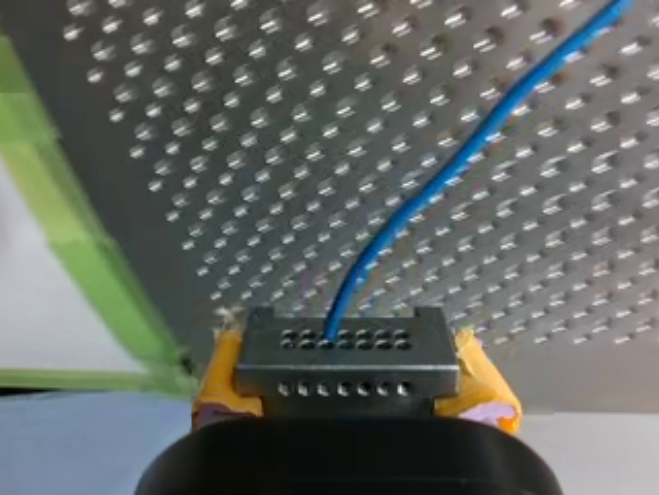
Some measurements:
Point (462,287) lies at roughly 327 mm from the camera.
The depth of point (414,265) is 322 mm.
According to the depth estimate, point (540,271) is 306 mm from the camera.
